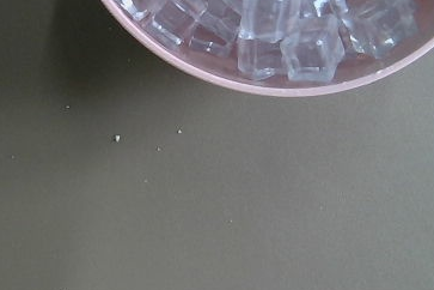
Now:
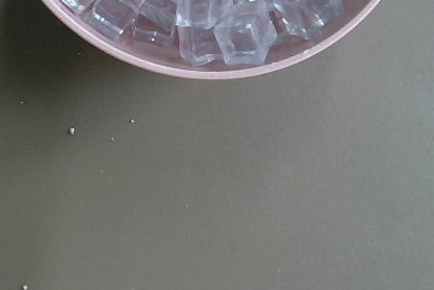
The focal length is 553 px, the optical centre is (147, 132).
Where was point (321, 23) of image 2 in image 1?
[390, 42]
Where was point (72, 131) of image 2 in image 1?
[117, 138]
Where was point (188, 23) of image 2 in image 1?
[251, 35]
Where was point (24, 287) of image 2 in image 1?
out of view
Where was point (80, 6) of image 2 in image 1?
[139, 13]
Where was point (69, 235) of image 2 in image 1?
[109, 246]
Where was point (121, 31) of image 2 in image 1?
[178, 40]
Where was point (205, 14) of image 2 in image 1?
[272, 28]
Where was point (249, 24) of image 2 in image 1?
[320, 40]
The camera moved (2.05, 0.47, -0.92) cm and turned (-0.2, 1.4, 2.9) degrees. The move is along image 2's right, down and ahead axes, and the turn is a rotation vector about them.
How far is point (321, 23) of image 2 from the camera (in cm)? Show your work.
Match in image 1: (390, 42)
Lens distortion: small
Without the rotation = (390, 42) rotated by (0.2, -1.4, -2.9) degrees = (369, 29)
Disparity in x = 369 − 321 = 48 px
Pixels from centre = 369 − 147 = 222 px
Depth = (focal length × move right − pixels from centre × move ahead) ÷ disparity = (553 × 2.05 − 222 × (-0.92)) ÷ 48 = (1133.65 − (-204.24)) ÷ 48 = 1337.89 ÷ 48 = 27.9 cm
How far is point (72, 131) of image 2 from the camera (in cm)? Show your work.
Match in image 1: (117, 138)
Lens distortion: small
Without the rotation = (117, 138) rotated by (0.2, -1.4, -2.9) degrees = (104, 138)
Disparity in x = 104 − 72 = 32 px
Pixels from centre = 104 − 147 = -43 px
Depth = (focal length × move right − pixels from centre × move ahead) ÷ disparity = (553 × 2.05 − (-43) × (-0.92)) ÷ 32 = (1133.65 − 39.56) ÷ 32 = 1094.09 ÷ 32 = 34.2 cm
